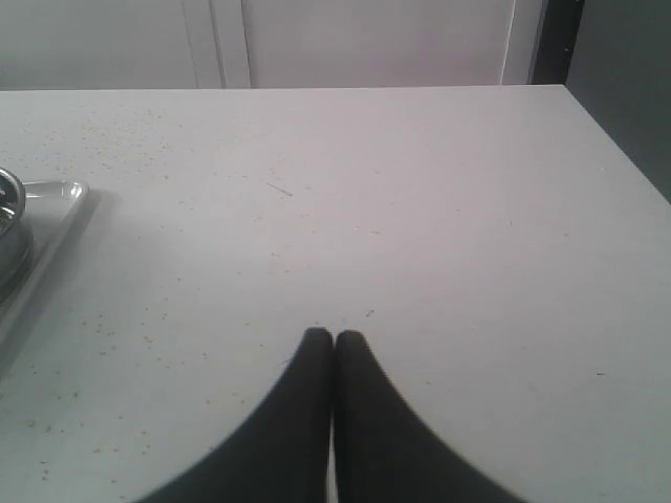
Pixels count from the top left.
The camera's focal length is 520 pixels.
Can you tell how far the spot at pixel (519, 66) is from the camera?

Roughly 83.1 centimetres

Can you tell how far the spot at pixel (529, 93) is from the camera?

Roughly 66.9 centimetres

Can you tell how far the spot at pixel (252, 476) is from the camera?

Roughly 6.3 centimetres

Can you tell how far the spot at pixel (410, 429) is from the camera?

Roughly 7.8 centimetres

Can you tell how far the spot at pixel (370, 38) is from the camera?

Roughly 80.3 centimetres

